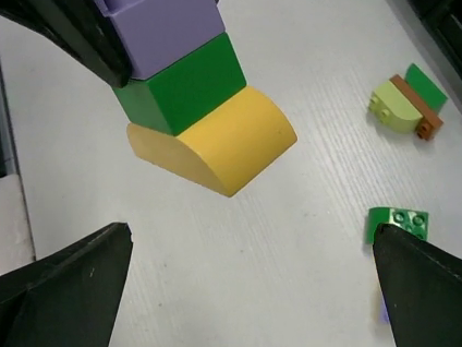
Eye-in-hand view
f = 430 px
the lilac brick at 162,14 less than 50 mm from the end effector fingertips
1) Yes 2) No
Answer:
2)
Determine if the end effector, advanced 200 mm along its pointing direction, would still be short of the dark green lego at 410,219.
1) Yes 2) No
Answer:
2)
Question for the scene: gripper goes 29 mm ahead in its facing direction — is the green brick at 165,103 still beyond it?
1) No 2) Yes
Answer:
1)
